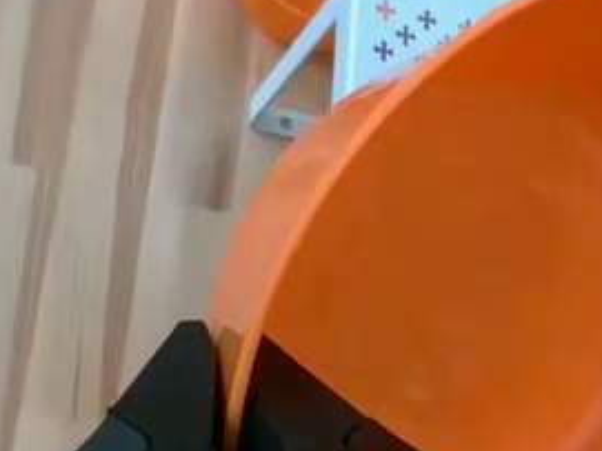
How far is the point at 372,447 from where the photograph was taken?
0.071 metres

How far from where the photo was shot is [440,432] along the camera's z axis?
148 millimetres

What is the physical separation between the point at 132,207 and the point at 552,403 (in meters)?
0.245

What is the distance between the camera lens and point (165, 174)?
36.5cm

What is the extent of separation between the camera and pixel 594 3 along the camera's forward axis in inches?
4.45

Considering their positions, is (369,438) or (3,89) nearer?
(369,438)

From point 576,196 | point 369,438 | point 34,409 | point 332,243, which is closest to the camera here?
point 369,438

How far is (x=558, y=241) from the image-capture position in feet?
0.492

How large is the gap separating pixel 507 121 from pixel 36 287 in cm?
25.4

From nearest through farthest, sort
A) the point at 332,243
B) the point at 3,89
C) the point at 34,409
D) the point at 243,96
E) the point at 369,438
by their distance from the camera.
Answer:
the point at 369,438 < the point at 332,243 < the point at 34,409 < the point at 3,89 < the point at 243,96

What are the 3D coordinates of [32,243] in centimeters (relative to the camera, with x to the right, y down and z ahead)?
(-13.0, 0.9, 33.2)

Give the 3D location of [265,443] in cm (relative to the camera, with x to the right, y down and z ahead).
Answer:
(-0.4, 2.3, 7.5)

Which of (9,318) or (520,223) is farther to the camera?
(9,318)

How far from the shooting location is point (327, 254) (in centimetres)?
12.8

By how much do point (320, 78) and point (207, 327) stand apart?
31.9cm

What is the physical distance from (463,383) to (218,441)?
7.9cm

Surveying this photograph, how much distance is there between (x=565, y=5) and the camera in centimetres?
11.2

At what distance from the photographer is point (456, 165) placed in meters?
0.137

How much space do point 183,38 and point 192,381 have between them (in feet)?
1.091

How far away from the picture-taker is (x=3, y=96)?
345mm

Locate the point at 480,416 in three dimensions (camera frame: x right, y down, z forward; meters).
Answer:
(0.035, 0.038, 0.151)

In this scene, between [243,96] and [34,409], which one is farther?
[243,96]

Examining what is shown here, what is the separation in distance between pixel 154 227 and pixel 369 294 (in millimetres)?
238
